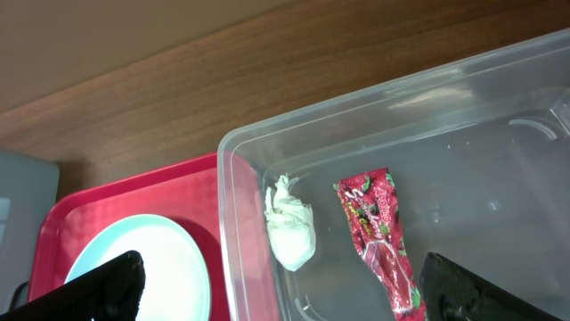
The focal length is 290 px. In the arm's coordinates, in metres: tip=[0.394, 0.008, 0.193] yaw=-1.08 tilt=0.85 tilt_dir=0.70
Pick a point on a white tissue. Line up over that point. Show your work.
White tissue: pixel (288, 213)
Spot straight below the gripper: (331, 275)
Error right in the image ≈ -0.034 m
Error up in the image ≈ 0.055 m
Image right, in the arm's axes = (cos(yaw), sin(yaw)) = (cos(-1.08), sin(-1.08)) = (0.471, -0.882)
Image up, in the arm's axes = (-sin(yaw), cos(yaw)) = (0.882, 0.471)
Move = error right × image right + error up × image up = -0.034 × (0.471, -0.882) + 0.055 × (0.882, 0.471) = (0.032, 0.056) m
Target = tip + move = (0.394, 0.008) + (0.032, 0.056) = (0.426, 0.064) m
Distance to move = √(0.032² + 0.056²) = 0.064 m
Lined up before moving (within 0.02 m)? 0.064 ≥ 0.02, so no
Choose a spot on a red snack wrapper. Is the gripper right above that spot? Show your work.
Red snack wrapper: pixel (365, 191)
Spot straight below the gripper: (331, 275)
Error right in the image ≈ 0.039 m
Error up in the image ≈ 0.077 m
Image right, in the arm's axes = (cos(yaw), sin(yaw)) = (cos(-1.08), sin(-1.08)) = (0.471, -0.882)
Image up, in the arm's axes = (-sin(yaw), cos(yaw)) = (0.882, 0.471)
Move = error right × image right + error up × image up = 0.039 × (0.471, -0.882) + 0.077 × (0.882, 0.471) = (0.086, 0.002) m
Target = tip + move = (0.394, 0.008) + (0.086, 0.002) = (0.480, 0.010) m
Distance to move = √(0.086² + 0.002²) = 0.086 m
Lined up (within 0.02 m)? 0.086 ≥ 0.02, so no
